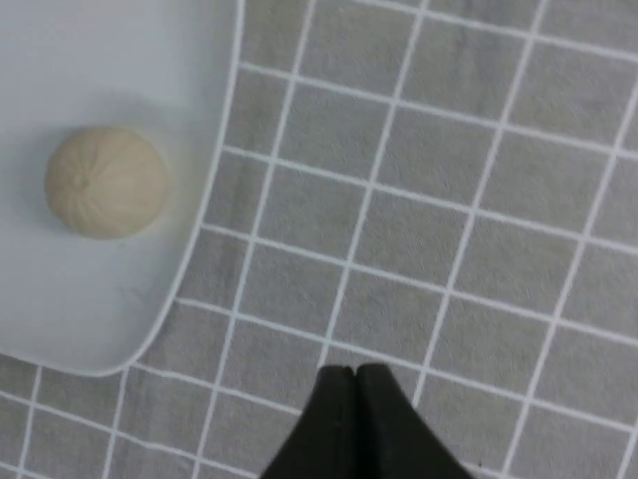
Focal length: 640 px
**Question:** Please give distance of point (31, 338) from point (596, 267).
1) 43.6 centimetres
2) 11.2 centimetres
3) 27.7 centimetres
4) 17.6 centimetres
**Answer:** 3

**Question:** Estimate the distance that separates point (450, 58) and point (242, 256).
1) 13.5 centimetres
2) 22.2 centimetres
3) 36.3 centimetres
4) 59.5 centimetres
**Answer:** 1

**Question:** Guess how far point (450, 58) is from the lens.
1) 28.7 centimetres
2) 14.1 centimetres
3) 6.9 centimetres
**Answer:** 1

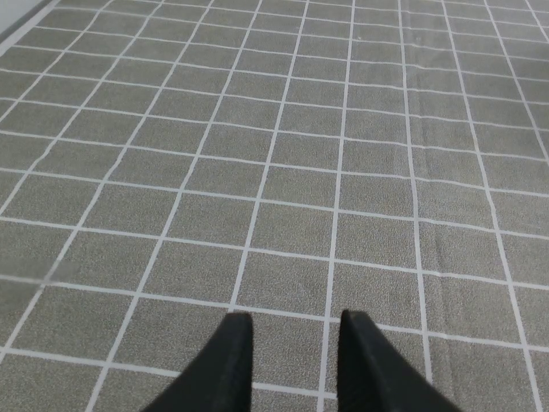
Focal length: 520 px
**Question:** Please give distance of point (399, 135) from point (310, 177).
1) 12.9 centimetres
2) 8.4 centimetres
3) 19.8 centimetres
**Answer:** 2

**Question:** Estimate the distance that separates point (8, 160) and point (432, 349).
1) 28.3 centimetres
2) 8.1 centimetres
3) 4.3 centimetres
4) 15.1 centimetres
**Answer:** 1

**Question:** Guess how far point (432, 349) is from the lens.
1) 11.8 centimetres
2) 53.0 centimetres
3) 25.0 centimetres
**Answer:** 3

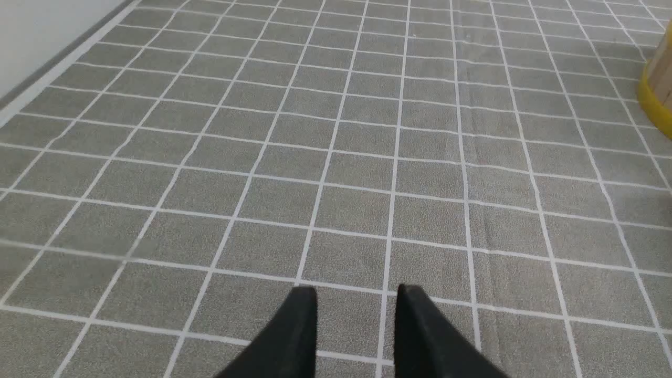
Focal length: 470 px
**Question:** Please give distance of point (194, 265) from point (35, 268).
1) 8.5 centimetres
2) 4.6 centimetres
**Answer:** 1

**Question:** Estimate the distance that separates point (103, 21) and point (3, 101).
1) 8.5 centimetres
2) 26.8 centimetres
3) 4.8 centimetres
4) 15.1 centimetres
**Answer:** 4

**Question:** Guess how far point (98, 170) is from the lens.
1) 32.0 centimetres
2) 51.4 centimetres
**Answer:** 1

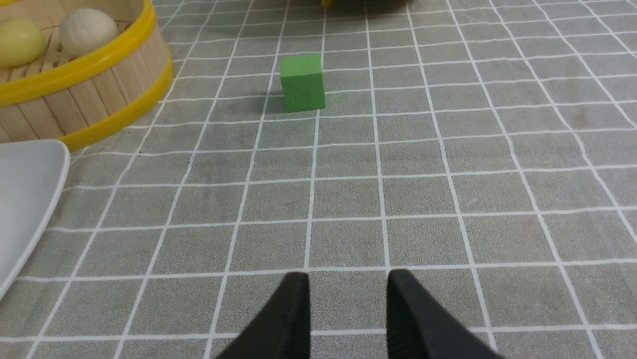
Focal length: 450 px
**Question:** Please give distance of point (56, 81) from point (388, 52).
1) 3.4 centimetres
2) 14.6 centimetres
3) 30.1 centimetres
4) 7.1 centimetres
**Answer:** 3

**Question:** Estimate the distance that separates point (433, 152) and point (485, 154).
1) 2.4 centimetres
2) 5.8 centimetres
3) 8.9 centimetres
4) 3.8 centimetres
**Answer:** 4

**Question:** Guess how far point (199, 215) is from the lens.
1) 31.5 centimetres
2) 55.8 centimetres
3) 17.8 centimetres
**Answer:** 1

